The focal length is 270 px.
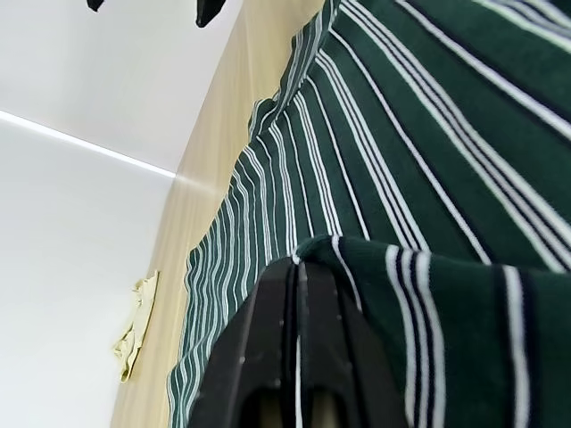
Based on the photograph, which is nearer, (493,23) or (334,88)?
(493,23)

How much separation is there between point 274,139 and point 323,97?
6.6 centimetres

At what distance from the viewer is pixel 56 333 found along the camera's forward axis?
0.60m

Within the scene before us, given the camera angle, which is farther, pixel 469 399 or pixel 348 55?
pixel 348 55

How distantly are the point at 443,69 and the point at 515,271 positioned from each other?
0.286 ft

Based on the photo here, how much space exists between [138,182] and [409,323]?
1.02 metres

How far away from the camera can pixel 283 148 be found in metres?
0.22

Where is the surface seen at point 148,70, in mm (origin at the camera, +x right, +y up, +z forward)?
(-371, 427, 711)

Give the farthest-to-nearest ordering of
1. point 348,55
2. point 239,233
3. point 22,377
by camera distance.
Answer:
point 22,377
point 239,233
point 348,55

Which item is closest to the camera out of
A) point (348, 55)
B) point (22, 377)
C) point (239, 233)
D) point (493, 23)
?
point (493, 23)

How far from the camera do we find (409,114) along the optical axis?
12.0 cm

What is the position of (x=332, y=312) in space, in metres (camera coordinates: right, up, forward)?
(0.010, -0.019, 0.065)

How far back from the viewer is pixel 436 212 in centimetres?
9.9

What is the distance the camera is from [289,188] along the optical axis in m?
0.20

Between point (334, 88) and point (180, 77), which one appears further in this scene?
point (180, 77)

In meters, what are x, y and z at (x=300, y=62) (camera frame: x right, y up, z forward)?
(0.009, 0.146, 0.232)

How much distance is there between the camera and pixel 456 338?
0.07 meters

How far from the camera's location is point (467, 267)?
0.248 ft

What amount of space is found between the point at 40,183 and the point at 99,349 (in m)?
0.49

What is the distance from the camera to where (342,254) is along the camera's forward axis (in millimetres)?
86

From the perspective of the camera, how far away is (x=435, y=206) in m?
0.10

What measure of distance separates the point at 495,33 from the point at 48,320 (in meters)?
0.84
